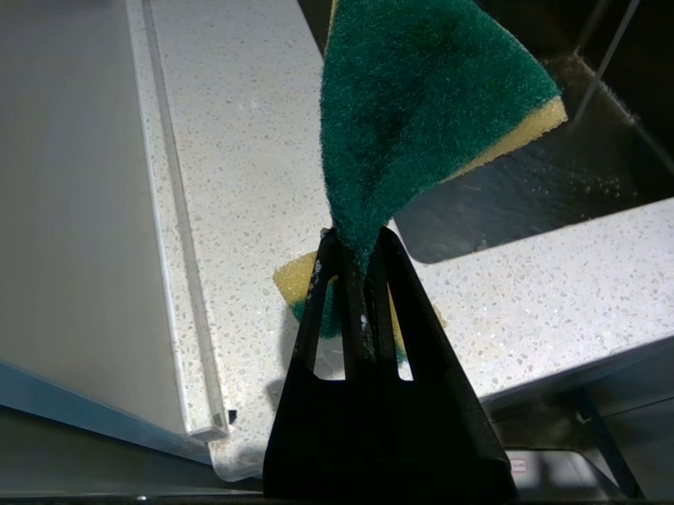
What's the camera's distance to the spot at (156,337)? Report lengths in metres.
0.254m
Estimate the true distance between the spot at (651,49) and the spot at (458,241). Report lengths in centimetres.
40.6cm
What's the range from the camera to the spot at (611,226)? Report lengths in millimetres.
373mm
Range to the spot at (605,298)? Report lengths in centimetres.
34.5cm
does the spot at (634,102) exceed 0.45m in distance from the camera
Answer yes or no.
Yes
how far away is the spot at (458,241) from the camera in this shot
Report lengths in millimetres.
616mm
